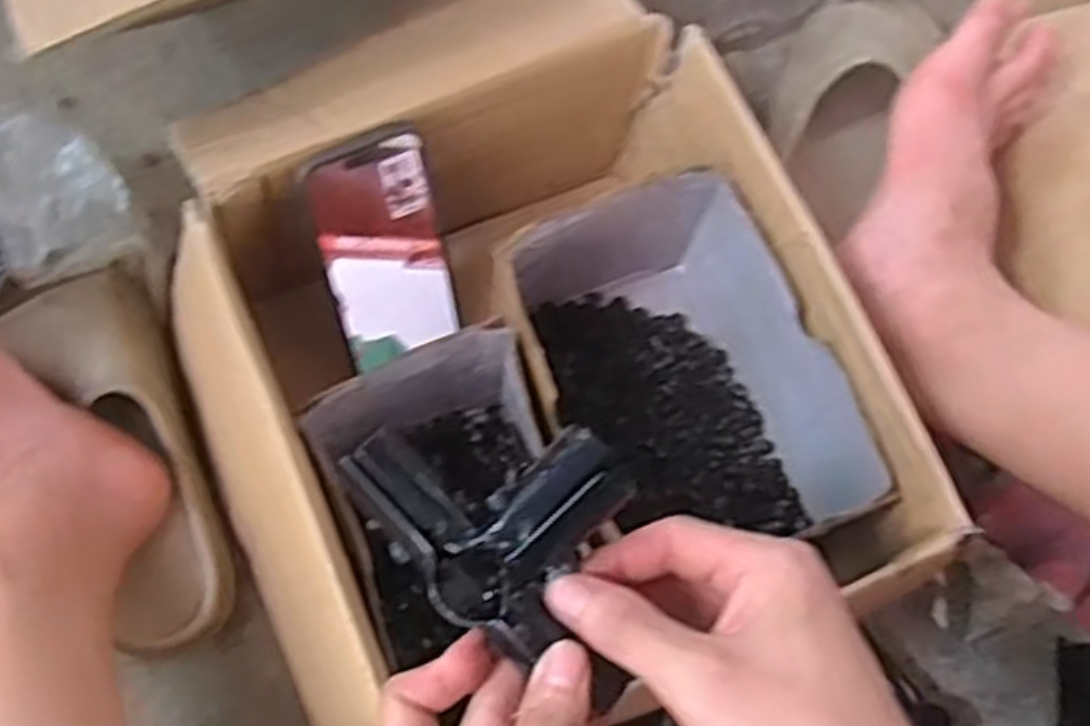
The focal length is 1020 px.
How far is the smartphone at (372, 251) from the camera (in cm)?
57.7
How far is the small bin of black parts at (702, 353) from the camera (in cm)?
58.3
